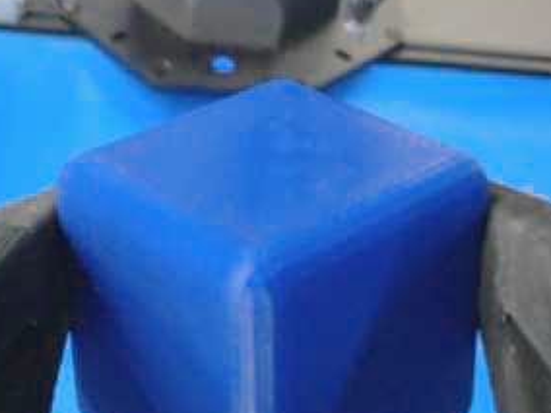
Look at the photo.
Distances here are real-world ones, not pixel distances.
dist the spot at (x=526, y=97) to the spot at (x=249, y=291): 61.2 centimetres
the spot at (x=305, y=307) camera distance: 10.6 centimetres
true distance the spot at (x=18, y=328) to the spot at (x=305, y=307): 3.4 centimetres
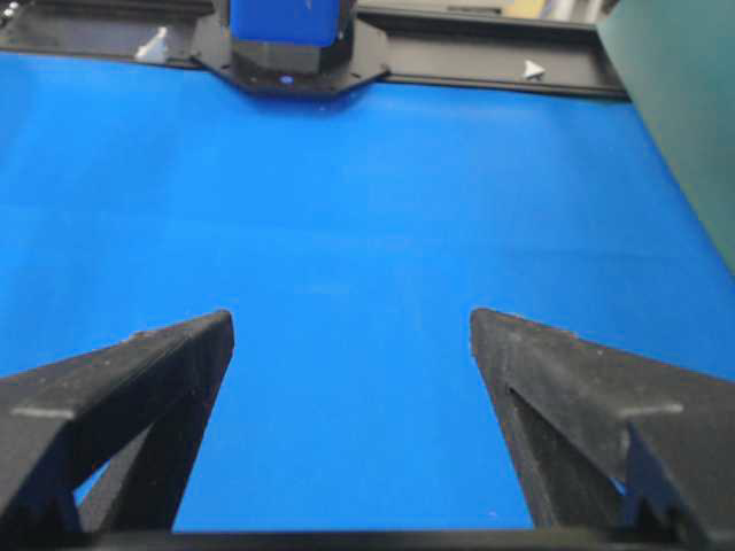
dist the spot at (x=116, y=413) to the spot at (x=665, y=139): 68.7 centimetres
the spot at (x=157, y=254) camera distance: 52.2 centimetres
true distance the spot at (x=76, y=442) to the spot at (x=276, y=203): 49.1 centimetres
